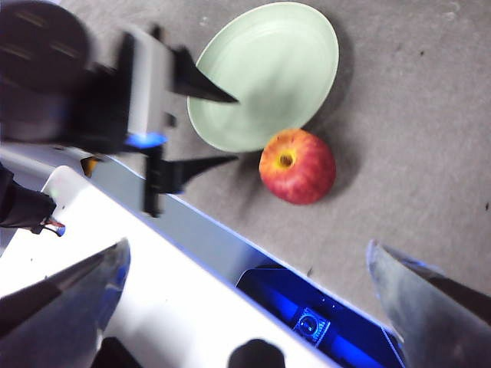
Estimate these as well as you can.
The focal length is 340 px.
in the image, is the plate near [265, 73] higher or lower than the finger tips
Higher
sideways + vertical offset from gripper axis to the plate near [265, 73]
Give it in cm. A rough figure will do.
2 centimetres to the right, 4 centimetres up
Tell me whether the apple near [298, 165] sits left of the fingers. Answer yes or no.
No
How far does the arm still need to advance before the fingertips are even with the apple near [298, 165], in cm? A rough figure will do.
18 centimetres
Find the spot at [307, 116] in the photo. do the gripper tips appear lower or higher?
Lower
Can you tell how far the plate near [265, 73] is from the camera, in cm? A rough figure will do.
44 centimetres
